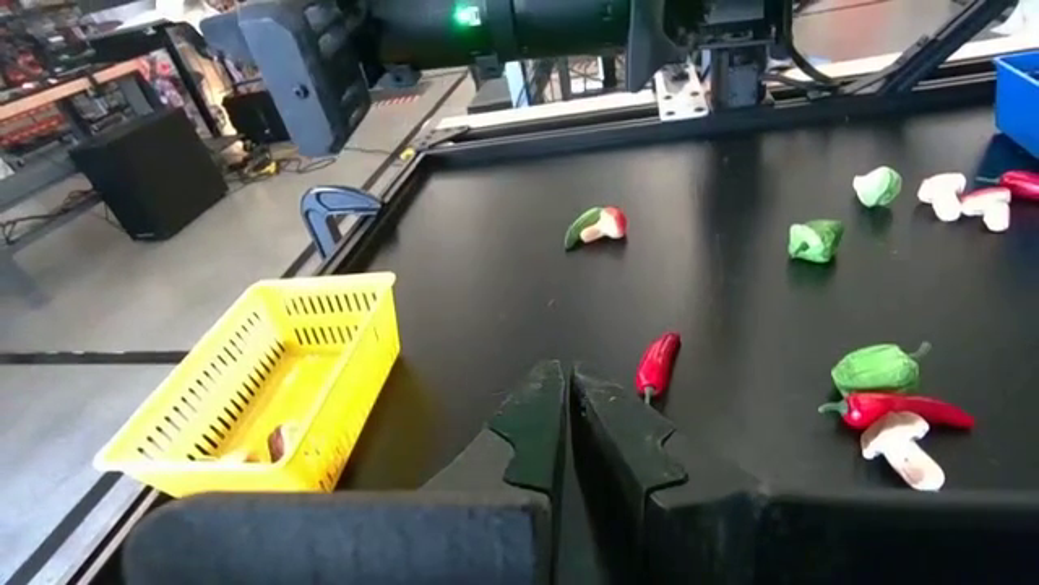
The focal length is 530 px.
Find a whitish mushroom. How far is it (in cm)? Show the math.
Pixel: (893, 433)
Endpoints: (895, 471), (925, 423)
Apparent size = √((925 − 895)² + (471 − 423)²) = 57 px
Physical size ≈ 2.5 cm
Distance = focal length × physical size / apparent size = 530 × 2.5 / 57 = 23.2 cm
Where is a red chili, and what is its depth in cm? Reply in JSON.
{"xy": [1012, 181], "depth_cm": 35.9}
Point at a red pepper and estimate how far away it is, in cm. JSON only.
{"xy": [864, 407], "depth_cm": 24.0}
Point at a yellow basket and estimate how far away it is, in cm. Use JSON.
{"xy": [286, 366], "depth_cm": 37.1}
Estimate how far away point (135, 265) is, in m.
2.64
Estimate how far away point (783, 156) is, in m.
0.47
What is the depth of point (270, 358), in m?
0.36
